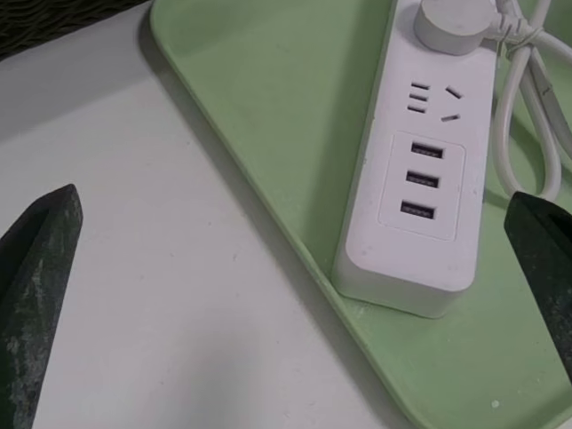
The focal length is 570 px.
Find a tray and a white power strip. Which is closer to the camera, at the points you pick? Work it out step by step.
Tray: at (269, 19), depth ≈ 30.0 cm
White power strip: at (411, 231), depth ≈ 21.0 cm
Depths: 21.0 < 30.0
Answer: white power strip
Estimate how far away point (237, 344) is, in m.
0.225
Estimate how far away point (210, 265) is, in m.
0.240
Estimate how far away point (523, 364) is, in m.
0.220
